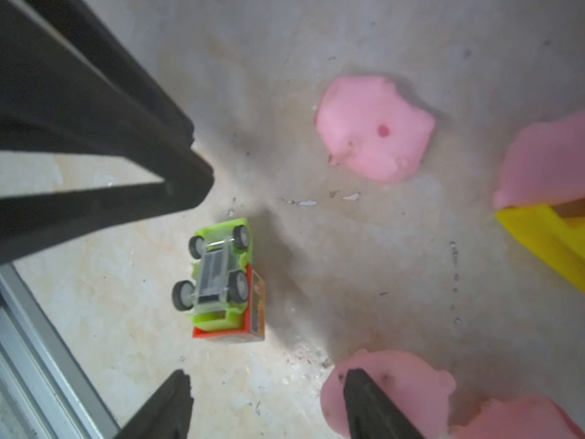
- Which sits in front relative to the camera, the spot at pixel (184, 406) or the spot at pixel (427, 169)? Answer in JSON.
- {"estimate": "spot at pixel (184, 406)"}
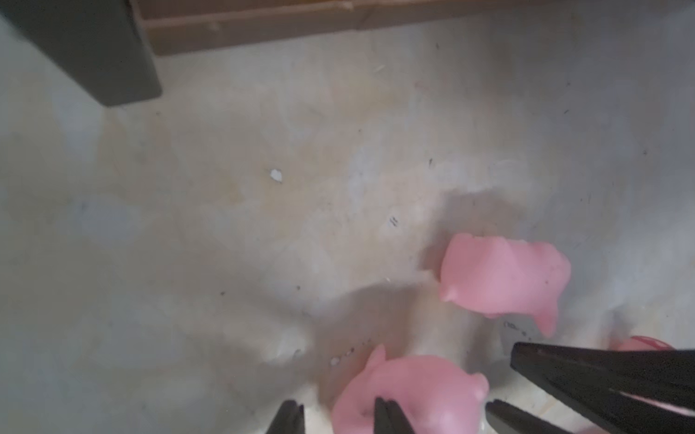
- Which sits in front relative to the camera, the spot at pixel (52, 184) or the spot at pixel (616, 15)? Answer in JSON.
- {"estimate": "spot at pixel (52, 184)"}
